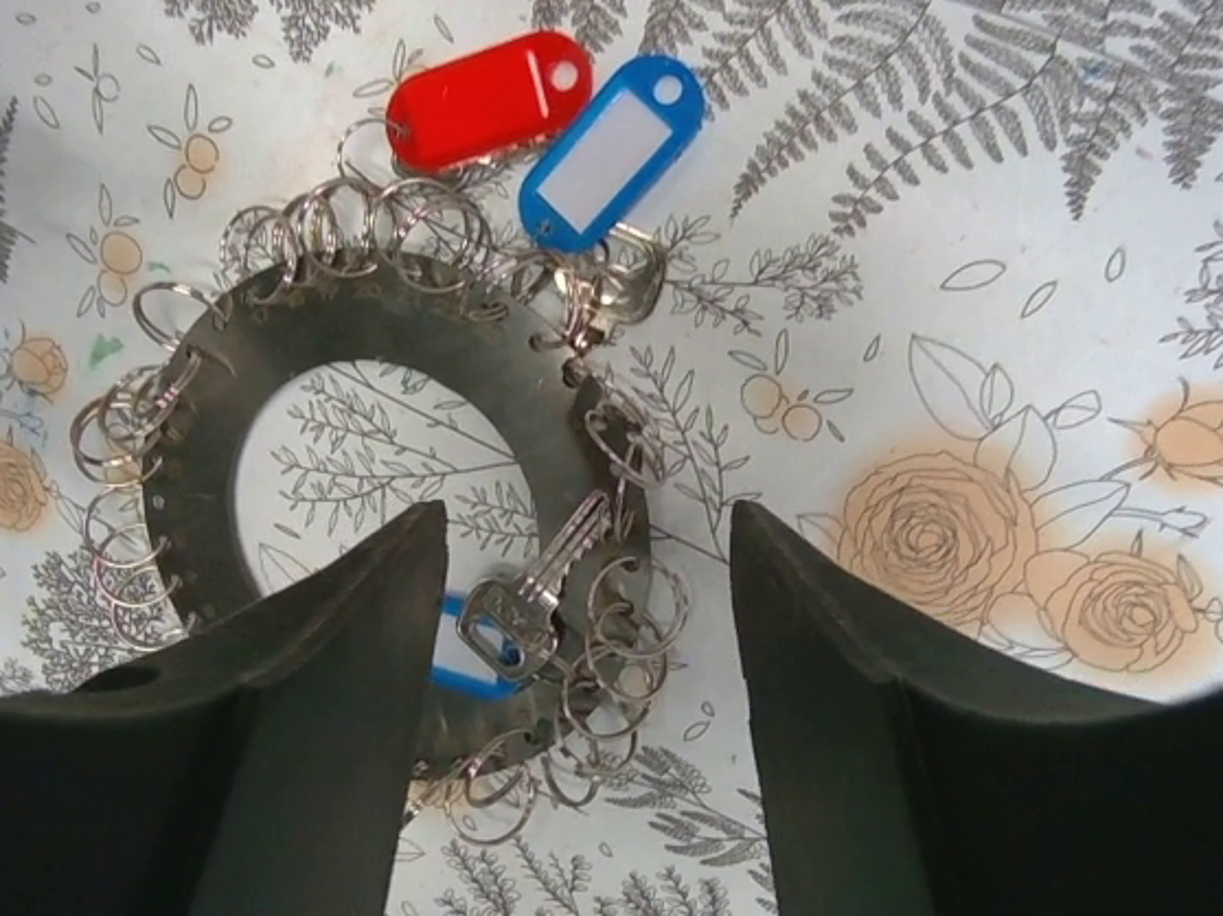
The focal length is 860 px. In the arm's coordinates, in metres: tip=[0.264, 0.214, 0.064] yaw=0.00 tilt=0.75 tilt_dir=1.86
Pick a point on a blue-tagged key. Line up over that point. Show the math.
Blue-tagged key: at (643, 117)
Where the gripper would land: (645, 458)
Error right in the picture ≈ -0.001 m
Error up in the picture ≈ 0.075 m
Picture right, in the arm's axes = (cos(yaw), sin(yaw)) = (cos(0.00), sin(0.00)) = (1.000, 0.000)
Picture up, in the arm's axes = (-sin(yaw), cos(yaw)) = (0.000, 1.000)
Move = error right × picture right + error up × picture up = -0.001 × (1.000, 0.000) + 0.075 × (0.000, 1.000) = (-0.001, 0.075) m
Target = tip + move = (0.264, 0.214) + (-0.001, 0.075) = (0.263, 0.289) m
Distance to move = √((-0.001)² + 0.075²) = 0.075 m
Lined up before moving (within 0.02 m)? 0.075 ≥ 0.02, so no
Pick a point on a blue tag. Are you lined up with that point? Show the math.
Blue tag: at (492, 687)
Where the gripper would land: (645, 458)
Error right in the picture ≈ -0.039 m
Error up in the picture ≈ -0.062 m
Picture right, in the arm's axes = (cos(yaw), sin(yaw)) = (cos(0.00), sin(0.00)) = (1.000, 0.000)
Picture up, in the arm's axes = (-sin(yaw), cos(yaw)) = (0.000, 1.000)
Move = error right × picture right + error up × picture up = -0.039 × (1.000, 0.000) + (-0.062) × (0.000, 1.000) = (-0.039, -0.062) m
Target = tip + move = (0.264, 0.214) + (-0.039, -0.062) = (0.225, 0.152) m
Distance to move = √((-0.039)² + (-0.062)²) = 0.073 m
Lined up (within 0.02 m)? 0.073 ≥ 0.02, so no
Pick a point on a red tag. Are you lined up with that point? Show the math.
Red tag: at (496, 99)
Where the gripper would land: (645, 458)
Error right in the picture ≈ -0.033 m
Error up in the picture ≈ 0.080 m
Picture right, in the arm's axes = (cos(yaw), sin(yaw)) = (cos(0.00), sin(0.00)) = (1.000, 0.000)
Picture up, in the arm's axes = (-sin(yaw), cos(yaw)) = (0.000, 1.000)
Move = error right × picture right + error up × picture up = -0.033 × (1.000, 0.000) + 0.080 × (0.000, 1.000) = (-0.033, 0.080) m
Target = tip + move = (0.264, 0.214) + (-0.033, 0.080) = (0.231, 0.294) m
Distance to move = √((-0.033)² + 0.080²) = 0.087 m
Lined up (within 0.02 m)? 0.087 ≥ 0.02, so no
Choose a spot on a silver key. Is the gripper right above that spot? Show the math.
Silver key: at (516, 608)
Where the gripper would land: (645, 458)
Error right in the picture ≈ -0.032 m
Error up in the picture ≈ -0.040 m
Picture right, in the arm's axes = (cos(yaw), sin(yaw)) = (cos(0.00), sin(0.00)) = (1.000, 0.000)
Picture up, in the arm's axes = (-sin(yaw), cos(yaw)) = (0.000, 1.000)
Move = error right × picture right + error up × picture up = -0.032 × (1.000, 0.000) + (-0.040) × (0.000, 1.000) = (-0.032, -0.040) m
Target = tip + move = (0.264, 0.214) + (-0.032, -0.040) = (0.232, 0.174) m
Distance to move = √((-0.032)² + (-0.040)²) = 0.051 m
Lined up (within 0.02 m)? 0.051 ≥ 0.02, so no
